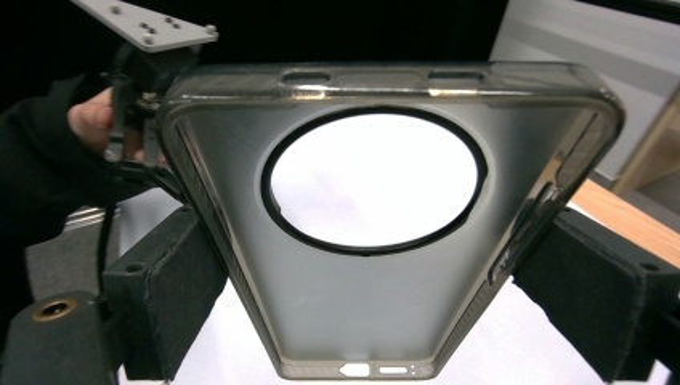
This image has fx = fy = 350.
Compute the depth of the case at (x=361, y=89) in camera coordinates. Reply in plain English.
Answer: Maybe 0.052 meters.
Of the point at (x=90, y=156) and the point at (x=149, y=348), which one is farther from the camera? Reply in plain English.
Answer: the point at (x=90, y=156)
Judging by depth only, is the point at (x=557, y=148) nearer to the viewer than the point at (x=121, y=60)?
Answer: yes
If you measured straight from the point at (x=92, y=268) to the case at (x=361, y=89) with a ruler, what would you get? Reply in plain English.
Answer: It comes to 1.340 meters.
How far away does the point at (x=92, y=268) sit from the point where this was shot? Reply in plain English.
Answer: Roughly 1.102 meters from the viewpoint.
how far between the point at (x=555, y=241) and the point at (x=121, y=60)
Reply in plain English.
Answer: Roughly 0.279 meters.
In terms of distance from the camera, does the point at (x=555, y=241) exceed the point at (x=515, y=312)?
Answer: no
Report the point-to-point distance between the point at (x=557, y=148) and the point at (x=515, y=312). Reply in plain English.
Answer: The distance is about 0.304 meters.
